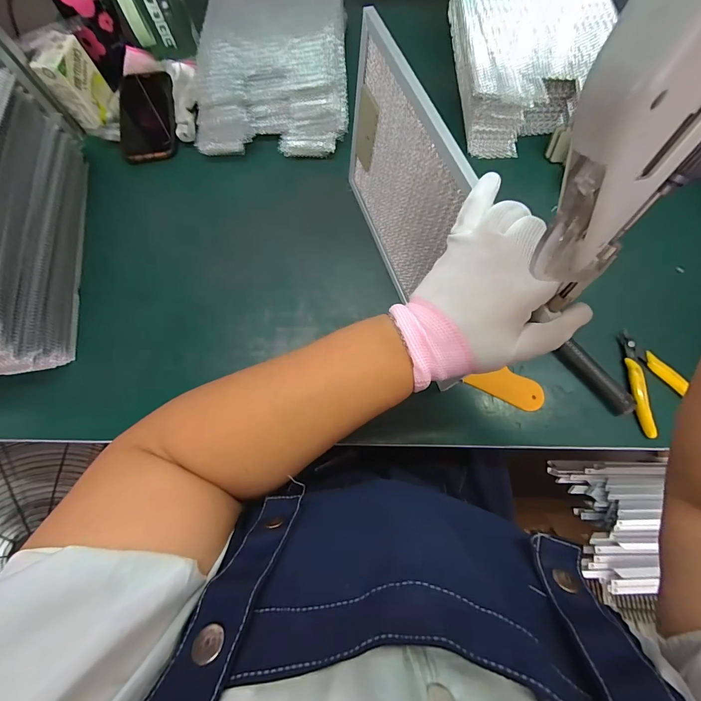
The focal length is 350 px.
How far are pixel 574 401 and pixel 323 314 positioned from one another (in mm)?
326

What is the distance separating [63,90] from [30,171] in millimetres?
160

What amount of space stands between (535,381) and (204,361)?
0.412 m

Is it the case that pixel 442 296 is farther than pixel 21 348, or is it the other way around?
pixel 21 348

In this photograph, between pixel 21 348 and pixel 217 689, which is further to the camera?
pixel 21 348

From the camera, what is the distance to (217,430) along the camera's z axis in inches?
9.09

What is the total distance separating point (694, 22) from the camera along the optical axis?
79mm

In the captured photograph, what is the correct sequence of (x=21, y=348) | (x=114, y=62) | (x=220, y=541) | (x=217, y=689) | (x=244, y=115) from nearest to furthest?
(x=217, y=689) → (x=220, y=541) → (x=21, y=348) → (x=244, y=115) → (x=114, y=62)

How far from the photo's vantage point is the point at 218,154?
1.726ft

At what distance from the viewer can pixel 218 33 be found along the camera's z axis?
51.5 cm

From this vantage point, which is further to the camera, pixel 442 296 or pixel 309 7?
pixel 309 7

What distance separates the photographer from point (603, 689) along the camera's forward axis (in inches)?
5.62

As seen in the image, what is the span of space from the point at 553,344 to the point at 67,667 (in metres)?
0.291

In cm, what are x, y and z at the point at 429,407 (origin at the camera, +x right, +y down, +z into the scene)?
(9.7, 6.9, 42.4)

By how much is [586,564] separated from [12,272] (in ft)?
2.692

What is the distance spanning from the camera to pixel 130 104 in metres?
0.627

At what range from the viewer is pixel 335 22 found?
0.493 metres

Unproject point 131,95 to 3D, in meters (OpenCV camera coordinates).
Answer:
(-0.393, -0.457, 0.622)

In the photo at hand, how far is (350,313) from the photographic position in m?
0.464

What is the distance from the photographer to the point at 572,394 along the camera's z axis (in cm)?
41.5

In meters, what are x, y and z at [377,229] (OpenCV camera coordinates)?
(0.037, -0.167, 0.476)

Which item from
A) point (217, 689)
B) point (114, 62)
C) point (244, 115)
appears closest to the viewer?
point (217, 689)

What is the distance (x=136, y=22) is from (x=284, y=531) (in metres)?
0.742
